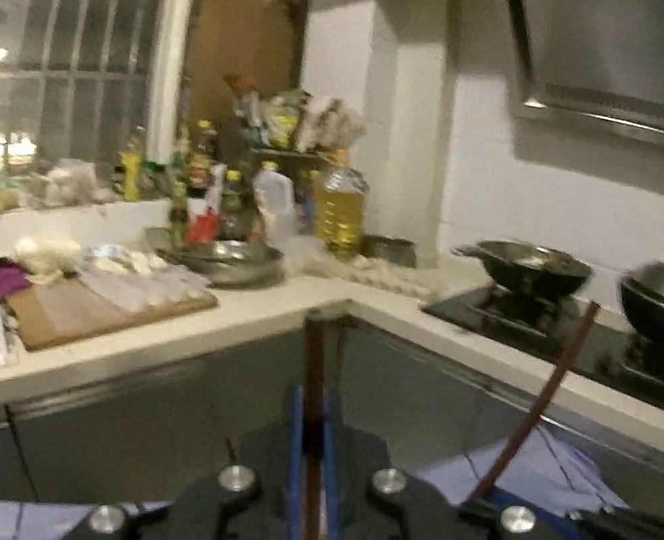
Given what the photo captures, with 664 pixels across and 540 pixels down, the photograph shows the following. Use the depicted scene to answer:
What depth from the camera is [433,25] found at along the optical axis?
1.161 metres

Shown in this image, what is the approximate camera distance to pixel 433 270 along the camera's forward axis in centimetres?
125.7

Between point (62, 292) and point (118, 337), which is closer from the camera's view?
point (118, 337)

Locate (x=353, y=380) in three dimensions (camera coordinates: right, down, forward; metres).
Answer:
(0.055, 0.268, 0.985)

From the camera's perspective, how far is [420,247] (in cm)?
132.5

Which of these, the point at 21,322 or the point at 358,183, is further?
the point at 358,183

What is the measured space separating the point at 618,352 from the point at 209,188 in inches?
46.46

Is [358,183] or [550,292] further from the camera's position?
[358,183]

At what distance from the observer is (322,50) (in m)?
1.288

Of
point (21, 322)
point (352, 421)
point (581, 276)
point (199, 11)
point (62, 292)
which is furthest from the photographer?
point (199, 11)

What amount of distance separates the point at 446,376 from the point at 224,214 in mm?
724

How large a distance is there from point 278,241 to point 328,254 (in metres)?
0.138

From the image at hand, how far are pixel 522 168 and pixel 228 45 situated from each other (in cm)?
101.3

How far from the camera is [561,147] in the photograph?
1.059m

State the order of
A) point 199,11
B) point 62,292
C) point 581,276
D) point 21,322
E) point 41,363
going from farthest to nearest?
point 199,11 > point 581,276 > point 62,292 > point 21,322 > point 41,363

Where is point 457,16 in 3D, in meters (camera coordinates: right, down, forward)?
(0.428, -0.860, 1.163)

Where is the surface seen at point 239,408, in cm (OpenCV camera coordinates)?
(-18.5, 27.7, 78.3)

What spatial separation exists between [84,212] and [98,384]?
579mm

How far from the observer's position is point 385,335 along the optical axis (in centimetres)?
90.6

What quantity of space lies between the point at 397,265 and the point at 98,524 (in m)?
1.140

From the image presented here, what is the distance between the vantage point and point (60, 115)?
1.011 m

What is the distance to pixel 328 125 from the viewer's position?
4.108ft

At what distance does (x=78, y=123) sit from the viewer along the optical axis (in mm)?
1064
